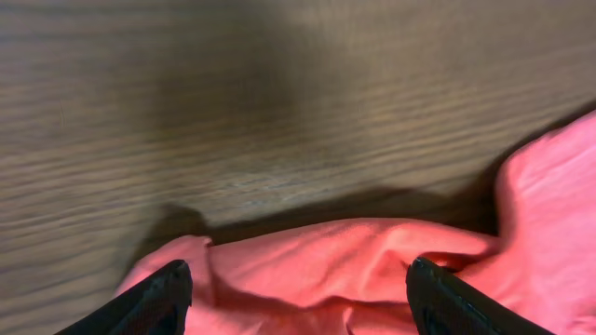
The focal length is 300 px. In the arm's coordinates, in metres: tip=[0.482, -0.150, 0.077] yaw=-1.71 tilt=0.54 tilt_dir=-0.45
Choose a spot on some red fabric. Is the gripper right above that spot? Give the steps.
Red fabric: at (307, 279)
Going straight down, the gripper lands at: (273, 235)
Error right in the picture: about 0.021 m
Error up in the picture: about -0.024 m
Picture right, in the arm's axes = (cos(yaw), sin(yaw)) = (cos(-1.71), sin(-1.71)) = (-0.139, -0.990)
Picture up, in the arm's axes = (-sin(yaw), cos(yaw)) = (0.990, -0.139)
Move = error right * picture right + error up * picture up = 0.021 * (-0.139, -0.990) + (-0.024) * (0.990, -0.139) = (-0.027, -0.017) m
Target = tip + move = (0.482, -0.150) + (-0.027, -0.017) = (0.455, -0.167) m
Length of the move = sqrt((-0.027)^2 + (-0.017)^2) = 0.032 m
Lined up (within 0.02 m)? 0.032 >= 0.02, so no
